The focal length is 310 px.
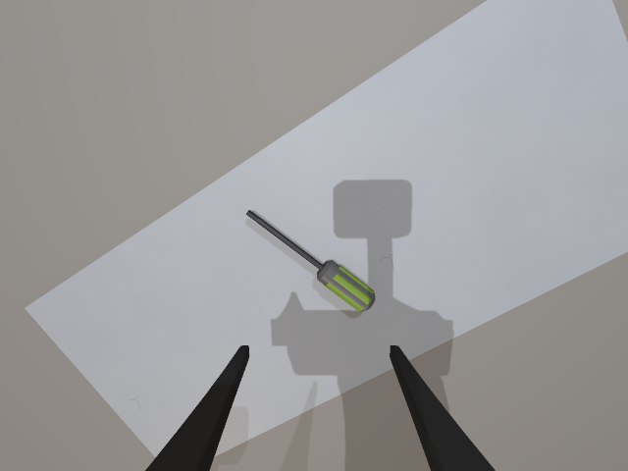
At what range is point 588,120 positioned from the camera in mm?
229

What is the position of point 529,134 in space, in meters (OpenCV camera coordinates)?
(0.163, -0.076, 0.232)

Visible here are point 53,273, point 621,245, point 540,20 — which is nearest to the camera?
point 540,20

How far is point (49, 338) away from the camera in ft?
0.954

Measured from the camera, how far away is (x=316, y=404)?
0.966ft

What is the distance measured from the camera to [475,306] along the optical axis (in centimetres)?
26.6

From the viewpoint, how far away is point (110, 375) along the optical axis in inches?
11.63

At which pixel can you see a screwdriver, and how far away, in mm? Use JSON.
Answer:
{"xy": [330, 273], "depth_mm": 242}

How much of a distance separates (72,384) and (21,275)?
116 mm

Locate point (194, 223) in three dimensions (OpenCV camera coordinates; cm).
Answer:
(-10.0, -1.0, 25.8)

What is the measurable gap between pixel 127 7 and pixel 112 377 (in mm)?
318

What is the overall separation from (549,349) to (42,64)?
1.583 feet

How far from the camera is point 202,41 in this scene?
22.8 cm

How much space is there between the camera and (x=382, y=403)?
0.294 m

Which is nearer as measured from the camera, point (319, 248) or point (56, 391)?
point (319, 248)

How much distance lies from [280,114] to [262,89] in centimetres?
2.2

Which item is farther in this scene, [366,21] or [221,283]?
[221,283]

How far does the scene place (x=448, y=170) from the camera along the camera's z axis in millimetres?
240
